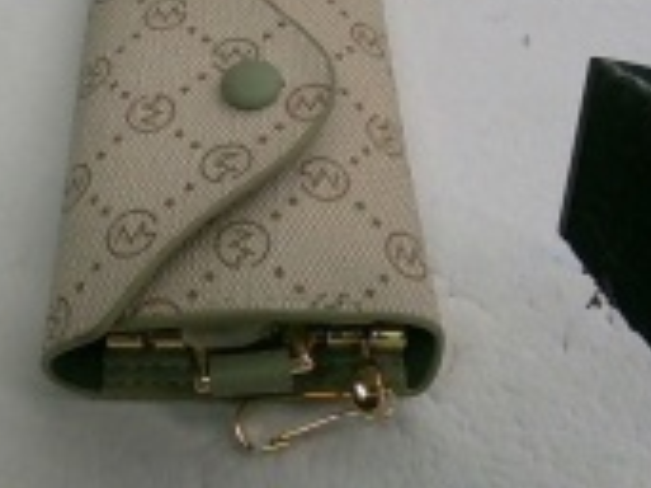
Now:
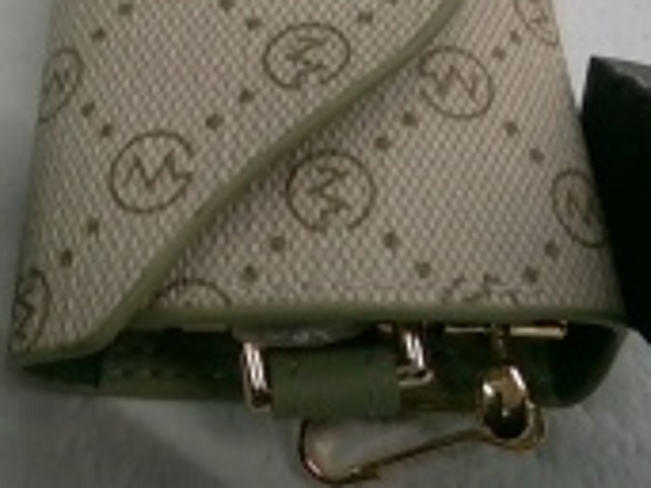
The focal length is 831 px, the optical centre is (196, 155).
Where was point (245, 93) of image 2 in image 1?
[188, 185]
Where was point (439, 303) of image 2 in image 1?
[308, 309]
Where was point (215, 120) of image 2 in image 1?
[170, 202]
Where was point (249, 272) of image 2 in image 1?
[192, 293]
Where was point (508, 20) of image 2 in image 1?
[361, 141]
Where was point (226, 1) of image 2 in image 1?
[179, 132]
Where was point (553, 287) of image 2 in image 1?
[384, 301]
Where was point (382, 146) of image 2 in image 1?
[275, 217]
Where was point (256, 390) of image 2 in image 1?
[202, 380]
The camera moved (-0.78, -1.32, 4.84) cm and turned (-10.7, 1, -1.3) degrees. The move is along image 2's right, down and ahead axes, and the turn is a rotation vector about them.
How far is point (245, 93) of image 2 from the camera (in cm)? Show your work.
Match in image 1: (188, 185)
Lens distortion: small
With the camera's turn undone = (188, 185) rotated by (10.7, -1, 1.3) degrees = (174, 28)
Disparity in x = 174 - 245 = -71 px
Pixels from centre = 174 - 196 = -22 px
Depth = (focal length * move right - pixels from centre * move ahead) / disparity = (831 * (-0.78) - (-22) * 4.84) / (-71) = (-648.18 - (-106.48)) / (-71) = -541.7 / (-71) = 7.6 cm
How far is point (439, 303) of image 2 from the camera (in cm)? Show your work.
Match in image 1: (308, 309)
Lens distortion: small
With the camera's turn undone = (308, 309) rotated by (10.7, -1, 1.3) degrees = (290, 154)
Disparity in x = 290 - 439 = -149 px
Pixels from centre = 290 - 196 = 94 px
Depth = (focal length * move right - pixels from centre * move ahead) / disparity = (831 * (-0.78) - 94 * 4.84) / (-149) = (-648.18 - 454.96) / (-149) = -1103.14 / (-149) = 7.4 cm
